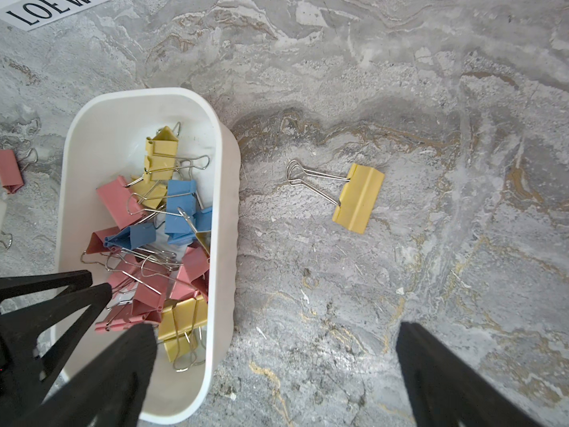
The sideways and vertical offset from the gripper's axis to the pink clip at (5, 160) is 35.9 centimeters left and 4.2 centimeters down.
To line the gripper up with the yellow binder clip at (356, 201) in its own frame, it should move 6.2 centimeters right and 2.2 centimeters down.
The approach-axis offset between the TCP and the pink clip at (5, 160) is 26.0 centimeters.
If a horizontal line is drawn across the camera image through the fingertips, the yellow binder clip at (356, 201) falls above it.
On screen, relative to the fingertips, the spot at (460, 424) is lower.
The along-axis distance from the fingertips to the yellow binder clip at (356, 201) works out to 12.9 centimeters.
